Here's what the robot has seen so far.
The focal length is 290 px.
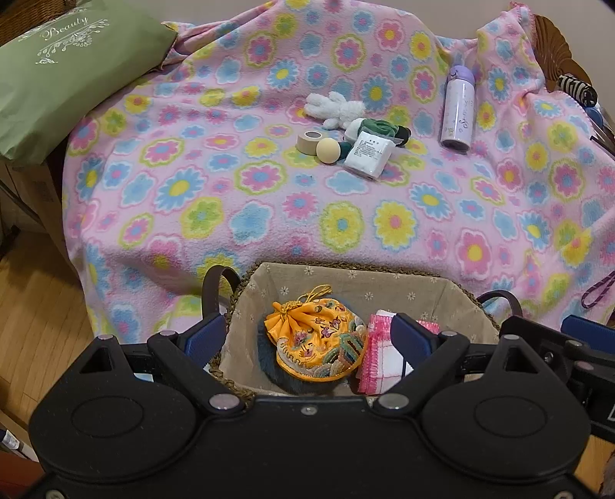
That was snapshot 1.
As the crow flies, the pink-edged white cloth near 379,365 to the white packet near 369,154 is 26.8 centimeters.
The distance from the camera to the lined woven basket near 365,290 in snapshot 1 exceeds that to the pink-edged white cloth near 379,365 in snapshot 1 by 7.0 centimeters.
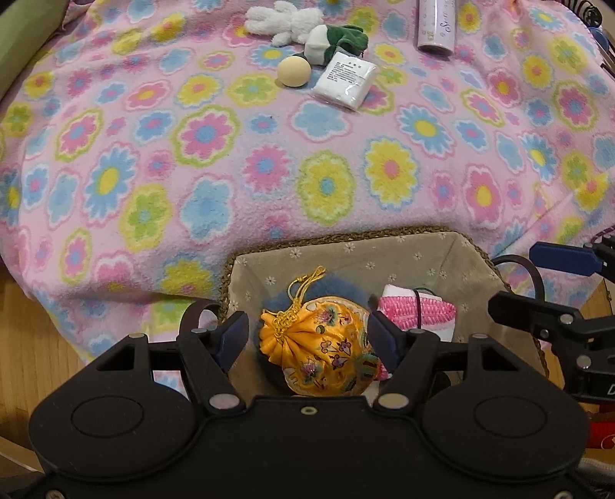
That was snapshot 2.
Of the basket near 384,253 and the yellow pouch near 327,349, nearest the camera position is the yellow pouch.
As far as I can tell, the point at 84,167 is 21.9 centimeters from the camera.
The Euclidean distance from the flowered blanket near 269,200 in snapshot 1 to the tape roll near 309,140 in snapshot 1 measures 13.6 centimeters.
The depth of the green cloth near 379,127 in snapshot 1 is 39.9 centimeters.
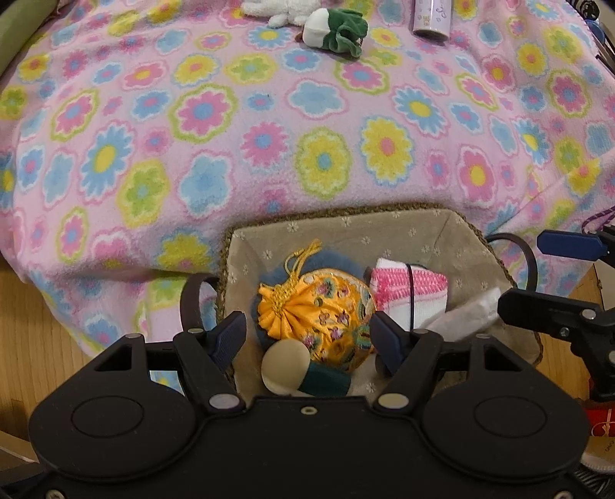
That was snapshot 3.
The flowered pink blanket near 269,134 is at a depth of 23.0 centimeters.
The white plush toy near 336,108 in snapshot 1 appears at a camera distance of 47.2 centimeters.
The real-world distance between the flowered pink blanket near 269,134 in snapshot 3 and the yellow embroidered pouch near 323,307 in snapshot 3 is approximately 15.0 centimeters.
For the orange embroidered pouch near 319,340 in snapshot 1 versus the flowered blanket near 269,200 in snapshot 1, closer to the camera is the orange embroidered pouch.
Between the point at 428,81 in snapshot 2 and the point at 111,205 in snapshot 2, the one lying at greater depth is the point at 428,81 in snapshot 2.
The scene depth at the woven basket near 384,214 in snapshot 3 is 24.9 centimeters.
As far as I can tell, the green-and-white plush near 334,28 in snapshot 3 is 26.5 centimeters from the camera.
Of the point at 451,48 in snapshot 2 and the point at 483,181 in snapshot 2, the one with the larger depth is the point at 451,48 in snapshot 2.
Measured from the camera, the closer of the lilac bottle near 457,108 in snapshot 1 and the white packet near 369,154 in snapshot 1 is the white packet.
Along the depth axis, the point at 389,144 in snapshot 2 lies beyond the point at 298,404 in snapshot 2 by 19.4 centimeters.
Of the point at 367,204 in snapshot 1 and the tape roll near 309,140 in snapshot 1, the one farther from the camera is the tape roll near 309,140 in snapshot 1.
